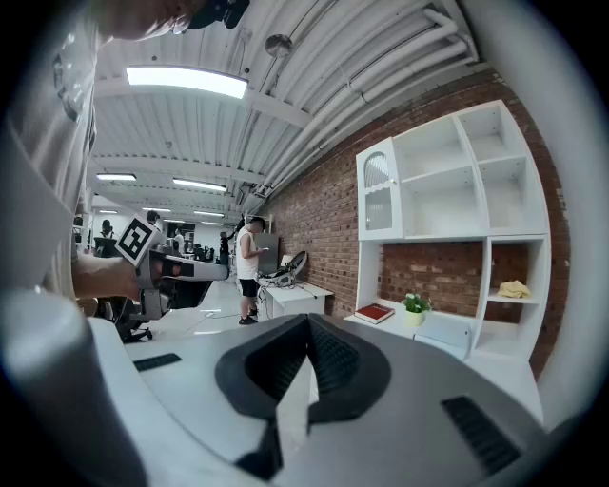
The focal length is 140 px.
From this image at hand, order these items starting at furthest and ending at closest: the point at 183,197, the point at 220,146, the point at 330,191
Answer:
the point at 183,197
the point at 220,146
the point at 330,191

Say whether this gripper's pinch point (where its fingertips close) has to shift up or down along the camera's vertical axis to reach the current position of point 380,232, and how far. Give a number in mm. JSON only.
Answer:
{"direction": "up", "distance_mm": 120}

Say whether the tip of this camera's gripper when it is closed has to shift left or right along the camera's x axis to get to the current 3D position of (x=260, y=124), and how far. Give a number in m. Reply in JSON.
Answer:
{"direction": "left", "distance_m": 0.642}

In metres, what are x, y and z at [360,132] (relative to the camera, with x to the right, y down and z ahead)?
(0.577, -1.207, 1.275)

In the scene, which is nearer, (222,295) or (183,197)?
(222,295)

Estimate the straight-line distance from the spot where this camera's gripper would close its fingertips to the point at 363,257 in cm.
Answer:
91.0

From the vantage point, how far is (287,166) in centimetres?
212.3

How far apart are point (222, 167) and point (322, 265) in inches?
114.90

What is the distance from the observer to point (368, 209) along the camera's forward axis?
0.863 metres

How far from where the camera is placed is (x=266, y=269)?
263.7 centimetres

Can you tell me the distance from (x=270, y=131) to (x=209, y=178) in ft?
6.989

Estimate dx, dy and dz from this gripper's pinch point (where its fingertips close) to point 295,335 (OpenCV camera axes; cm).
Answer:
(-0.1, 0.9, -1.8)

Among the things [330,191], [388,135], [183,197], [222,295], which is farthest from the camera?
[183,197]

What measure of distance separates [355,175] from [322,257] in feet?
3.245

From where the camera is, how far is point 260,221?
201.7 centimetres

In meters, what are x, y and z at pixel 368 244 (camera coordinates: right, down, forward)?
(0.434, 0.005, 0.963)

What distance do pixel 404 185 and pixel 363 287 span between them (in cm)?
69.5

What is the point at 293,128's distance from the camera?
1.719 metres

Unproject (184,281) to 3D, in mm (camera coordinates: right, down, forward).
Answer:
(-208, 63, 197)

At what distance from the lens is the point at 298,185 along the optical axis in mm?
2385

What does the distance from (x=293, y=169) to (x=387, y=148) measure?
1741mm

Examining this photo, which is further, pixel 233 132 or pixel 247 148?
pixel 247 148

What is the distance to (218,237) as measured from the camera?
457.6cm

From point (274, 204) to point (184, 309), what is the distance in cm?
293.6

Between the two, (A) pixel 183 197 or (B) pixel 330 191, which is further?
(A) pixel 183 197

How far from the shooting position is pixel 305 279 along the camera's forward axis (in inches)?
78.25

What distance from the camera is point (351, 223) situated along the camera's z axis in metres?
1.369
